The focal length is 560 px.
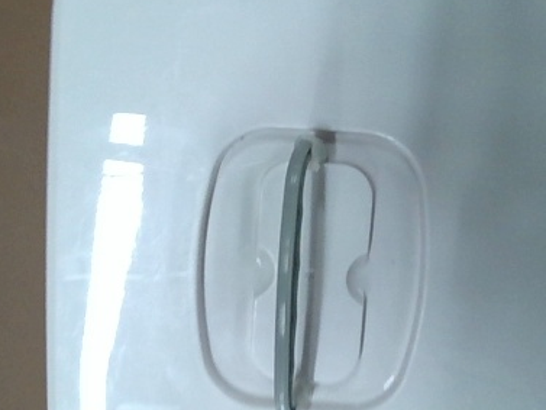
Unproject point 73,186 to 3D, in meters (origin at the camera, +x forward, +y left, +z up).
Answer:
(0.267, 0.095, 0.009)

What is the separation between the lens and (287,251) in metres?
0.23

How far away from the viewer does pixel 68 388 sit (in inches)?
10.92

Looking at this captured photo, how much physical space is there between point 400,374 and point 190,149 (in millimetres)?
134

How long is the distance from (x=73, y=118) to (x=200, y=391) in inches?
5.48

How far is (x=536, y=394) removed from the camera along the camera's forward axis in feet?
0.82

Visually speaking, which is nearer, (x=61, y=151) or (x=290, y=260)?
(x=290, y=260)

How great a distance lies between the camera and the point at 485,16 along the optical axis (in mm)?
229

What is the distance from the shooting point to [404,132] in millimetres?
233

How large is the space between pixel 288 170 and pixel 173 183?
0.05 metres

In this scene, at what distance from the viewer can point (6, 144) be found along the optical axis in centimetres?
32.1

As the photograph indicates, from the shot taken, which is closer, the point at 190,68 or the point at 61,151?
the point at 190,68

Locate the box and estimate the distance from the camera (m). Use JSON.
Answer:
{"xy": [485, 99], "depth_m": 0.231}

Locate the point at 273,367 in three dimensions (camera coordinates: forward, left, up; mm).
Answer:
(249, 0, -72)

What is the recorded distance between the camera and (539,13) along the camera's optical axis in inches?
9.03

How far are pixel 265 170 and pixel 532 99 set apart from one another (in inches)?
4.49

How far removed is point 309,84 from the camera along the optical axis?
0.766 feet
